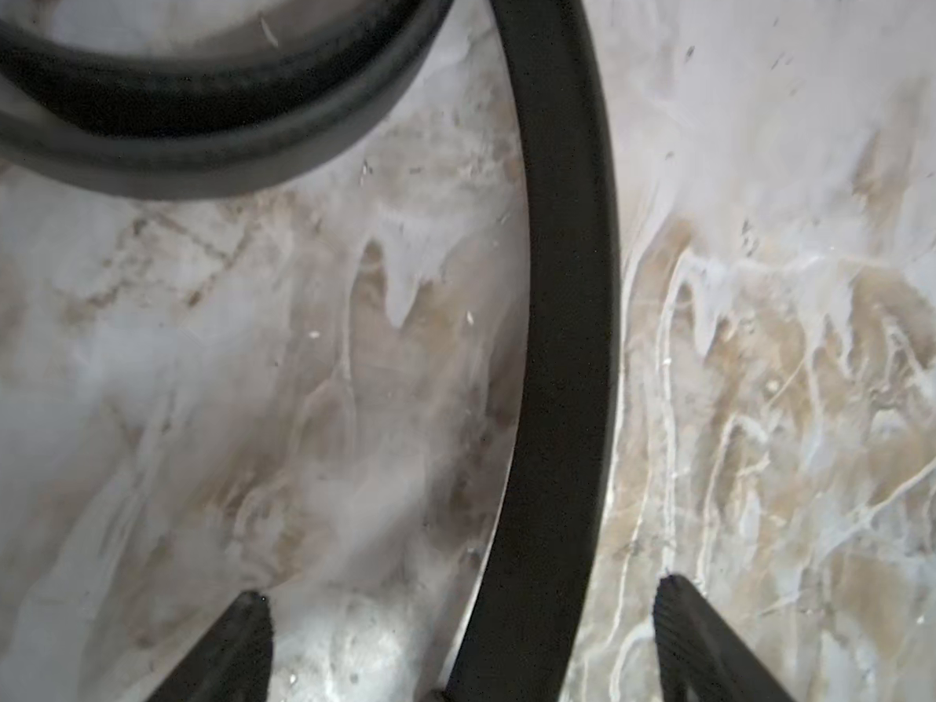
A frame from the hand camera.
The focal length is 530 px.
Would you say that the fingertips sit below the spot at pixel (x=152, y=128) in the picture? yes
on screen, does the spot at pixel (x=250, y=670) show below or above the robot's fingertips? below
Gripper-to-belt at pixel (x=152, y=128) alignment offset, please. left 5.8 centimetres and up 7.2 centimetres
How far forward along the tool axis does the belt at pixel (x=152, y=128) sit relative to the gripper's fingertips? 4.7 centimetres
